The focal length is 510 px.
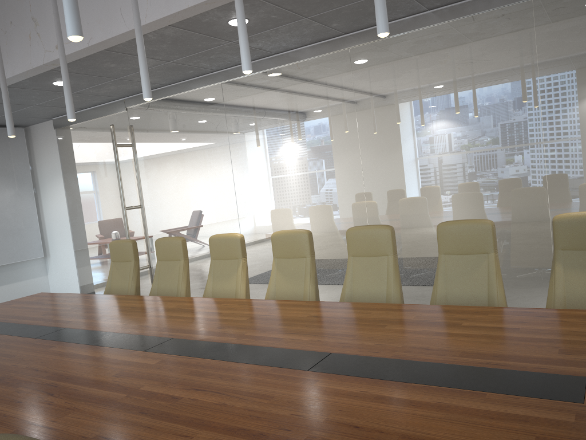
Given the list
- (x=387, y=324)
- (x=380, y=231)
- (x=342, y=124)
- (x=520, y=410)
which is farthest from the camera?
(x=342, y=124)

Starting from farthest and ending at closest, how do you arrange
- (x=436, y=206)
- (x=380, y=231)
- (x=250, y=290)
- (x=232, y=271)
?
(x=250, y=290)
(x=436, y=206)
(x=232, y=271)
(x=380, y=231)

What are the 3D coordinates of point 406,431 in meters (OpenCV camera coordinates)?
(0.42, 0.77, 1.86)

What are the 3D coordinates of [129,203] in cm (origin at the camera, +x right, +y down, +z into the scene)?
(-273, -27, 848)

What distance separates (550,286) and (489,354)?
4.65 ft

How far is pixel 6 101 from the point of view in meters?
5.06

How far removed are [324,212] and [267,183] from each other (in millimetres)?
946

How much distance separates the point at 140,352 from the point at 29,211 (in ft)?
25.0

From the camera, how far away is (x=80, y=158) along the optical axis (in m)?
9.00

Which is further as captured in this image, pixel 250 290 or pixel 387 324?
pixel 250 290

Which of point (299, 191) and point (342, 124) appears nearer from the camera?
point (342, 124)

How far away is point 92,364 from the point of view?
3.09 metres

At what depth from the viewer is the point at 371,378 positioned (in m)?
2.38

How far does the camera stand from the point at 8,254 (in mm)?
9255

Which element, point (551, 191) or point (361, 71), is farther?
point (361, 71)

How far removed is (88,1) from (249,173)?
2.88 m

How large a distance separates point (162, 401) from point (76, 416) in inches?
15.2

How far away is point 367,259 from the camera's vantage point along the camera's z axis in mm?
4319

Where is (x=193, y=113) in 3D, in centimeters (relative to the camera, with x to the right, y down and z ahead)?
(-146, -157, 748)

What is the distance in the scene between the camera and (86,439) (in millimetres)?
2100

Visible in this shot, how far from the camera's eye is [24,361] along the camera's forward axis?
331cm

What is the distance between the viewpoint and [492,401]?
2.01 metres

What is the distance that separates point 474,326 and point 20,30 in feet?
19.2
